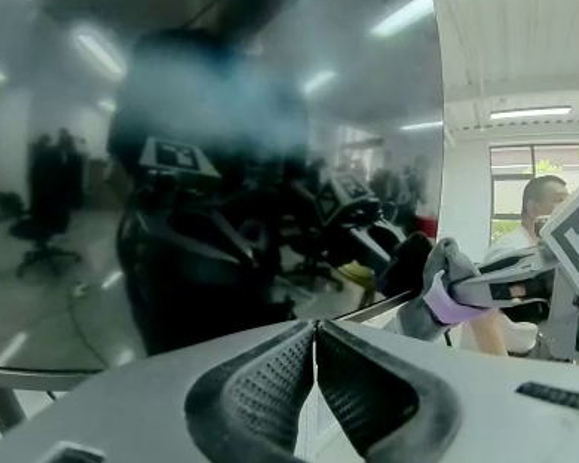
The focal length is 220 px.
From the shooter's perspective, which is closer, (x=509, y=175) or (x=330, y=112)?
(x=330, y=112)

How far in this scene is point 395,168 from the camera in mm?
208

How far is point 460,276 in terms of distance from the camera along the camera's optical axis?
0.650ft

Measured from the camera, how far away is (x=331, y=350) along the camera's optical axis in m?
0.098

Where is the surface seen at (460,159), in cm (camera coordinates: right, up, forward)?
(290.0, 118.2, 303.2)

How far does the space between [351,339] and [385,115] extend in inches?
7.85

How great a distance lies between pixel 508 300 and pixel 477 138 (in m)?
4.285

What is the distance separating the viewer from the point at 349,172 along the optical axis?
0.190m

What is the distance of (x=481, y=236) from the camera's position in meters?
2.927

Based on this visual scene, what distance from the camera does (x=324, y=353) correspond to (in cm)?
10.2

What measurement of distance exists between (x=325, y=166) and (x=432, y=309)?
19.4 cm

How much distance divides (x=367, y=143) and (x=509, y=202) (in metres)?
4.312

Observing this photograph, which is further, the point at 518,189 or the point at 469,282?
the point at 518,189

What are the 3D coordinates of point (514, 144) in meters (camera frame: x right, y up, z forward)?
(3.640, 1.341, 2.429)

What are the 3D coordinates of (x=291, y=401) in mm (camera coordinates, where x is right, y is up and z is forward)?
(0, -84, 98)

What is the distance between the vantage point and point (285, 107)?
0.501 feet

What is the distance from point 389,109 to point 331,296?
7.61 inches

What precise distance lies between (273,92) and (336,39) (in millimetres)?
83

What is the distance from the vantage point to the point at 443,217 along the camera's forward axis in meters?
3.246

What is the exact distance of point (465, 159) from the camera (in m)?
2.987
